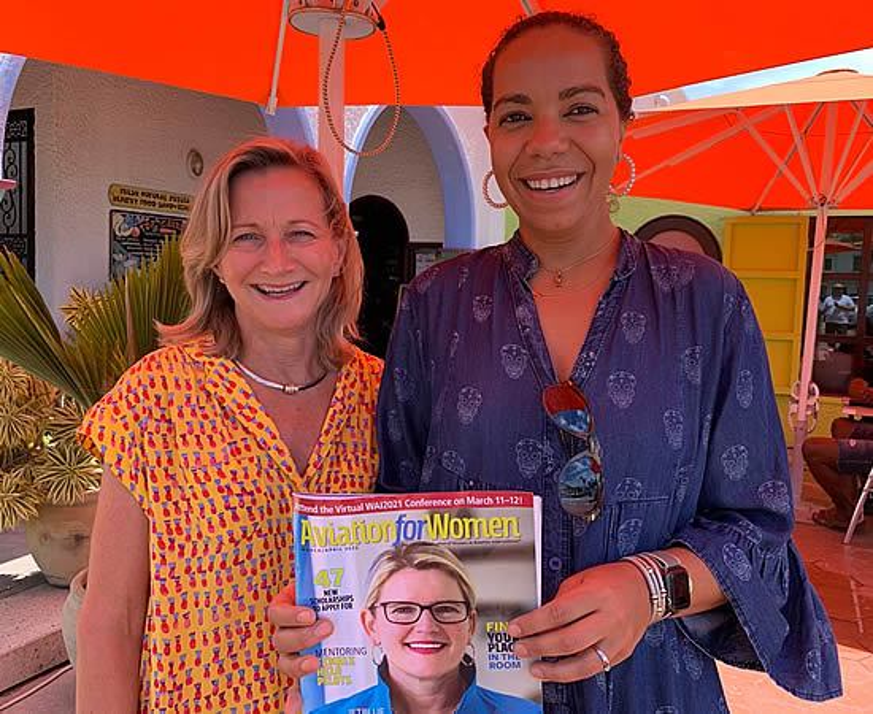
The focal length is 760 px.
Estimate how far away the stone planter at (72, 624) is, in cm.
244.9
